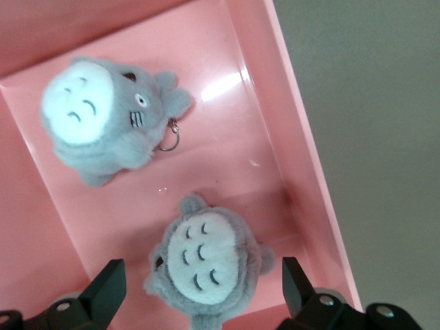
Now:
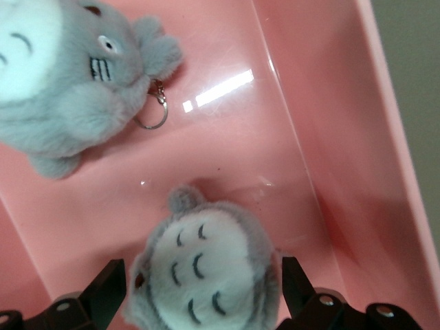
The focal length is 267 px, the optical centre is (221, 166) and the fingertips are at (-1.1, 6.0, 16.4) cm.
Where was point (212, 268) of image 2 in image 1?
[210, 254]
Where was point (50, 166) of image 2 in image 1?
[94, 179]
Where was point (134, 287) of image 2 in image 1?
[155, 266]
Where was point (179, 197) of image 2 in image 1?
[188, 203]
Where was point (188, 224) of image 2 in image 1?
[194, 223]
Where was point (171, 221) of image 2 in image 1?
[182, 221]
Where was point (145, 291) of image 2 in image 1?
[164, 269]
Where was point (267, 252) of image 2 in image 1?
[249, 243]
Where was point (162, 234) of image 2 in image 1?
[175, 230]
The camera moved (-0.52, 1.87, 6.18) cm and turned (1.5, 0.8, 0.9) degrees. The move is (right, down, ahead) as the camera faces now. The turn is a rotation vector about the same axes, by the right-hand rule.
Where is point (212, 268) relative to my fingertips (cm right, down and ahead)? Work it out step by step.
Match in image 1: (210, 254)
Lens distortion: small
With the camera's turn undone = (210, 254) rotated by (-1.5, -0.8, -0.9) degrees = (208, 262)
Parallax in y = 262 - 268 = -6 px, too small to triangulate
Estimated depth ≈ 13.5 cm
Right of the camera = (x - centre x) × depth / focal length = (212 - 221) × 13.5 / 267 = -0.5 cm
Down from the camera = (y - centre y) × depth / focal length = (268 - 166) × 13.5 / 267 = 5.2 cm
Offset = (right, down, depth) - fingertips = (-0.5, 5.2, 13.5) - (-1.1, 6.0, 16.4) = (0.6, -0.8, -2.9) cm
If I closed now, would that point be between the fingertips? maybe
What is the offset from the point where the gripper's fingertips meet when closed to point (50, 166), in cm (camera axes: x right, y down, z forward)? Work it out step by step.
Match in image 1: (94, 179)
Lens distortion: small
With the camera's turn undone = (94, 179) rotated by (-1.5, -0.8, -0.9) degrees = (89, 188)
Parallax in x = 89 - 50 = 39 px
Pixels from centre = 89 - 221 = -132 px
Depth = (focal length × move right - pixels from centre × move ahead) / parallax = (267 × (-0.52) - (-132) × 6.18) / 39 = (-138.84 - (-815.76)) / 39 = 676.92 / 39 = 17.4 cm
Right of the camera ≈ -11.3 cm
Down from the camera ≈ 0.0 cm
Offset = (right, down, depth) - fingertips = (-11.3, 0.0, 17.4) - (-1.1, 6.0, 16.4) = (-10.2, -6.0, 1.0) cm
If I closed now, would that point be between the fingertips? no
